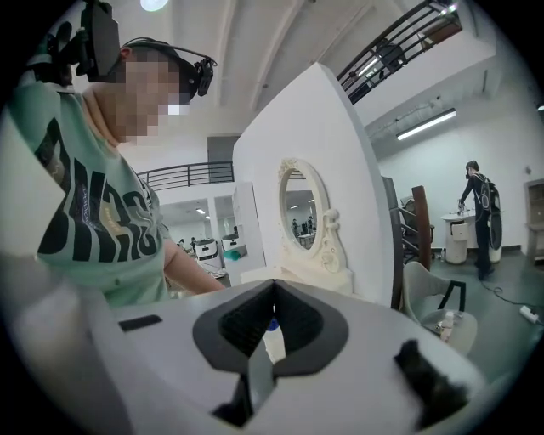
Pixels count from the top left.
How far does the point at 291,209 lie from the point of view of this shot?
The depth is 1049 millimetres.
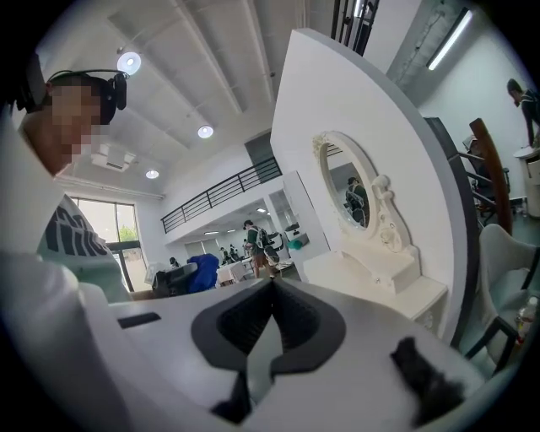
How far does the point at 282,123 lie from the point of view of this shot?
The depth is 1537 millimetres.
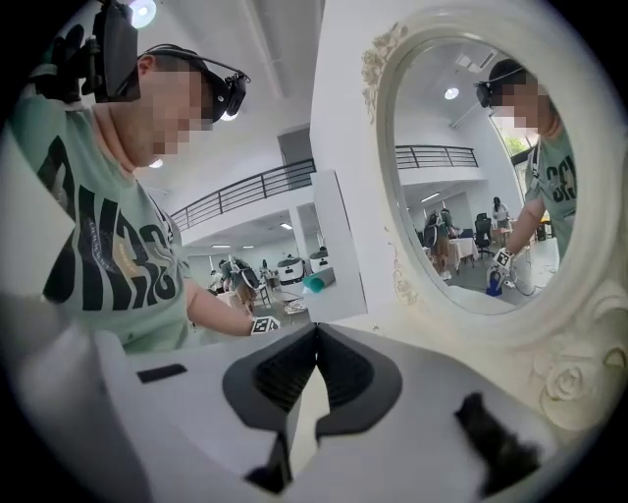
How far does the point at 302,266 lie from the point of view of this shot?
The depth is 3269 millimetres.
